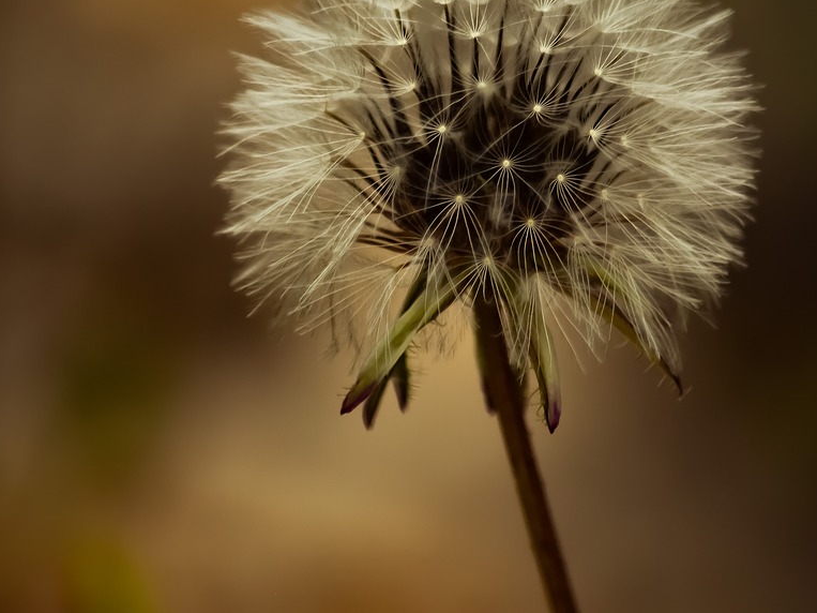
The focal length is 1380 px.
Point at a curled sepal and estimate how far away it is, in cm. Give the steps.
Pixel: (399, 339)
Endpoints: (344, 413), (444, 277)
Size in pixels = √((444 − 344)² + (413 − 277)²) = 169 px
Actual size ≈ 1.3 cm
Distance from the camera = focal length × actual size / size in pixels = 1380 × 1.3 / 169 = 10.6 cm
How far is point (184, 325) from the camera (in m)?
0.151
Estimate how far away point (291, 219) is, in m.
0.112
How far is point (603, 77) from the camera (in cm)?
11.2
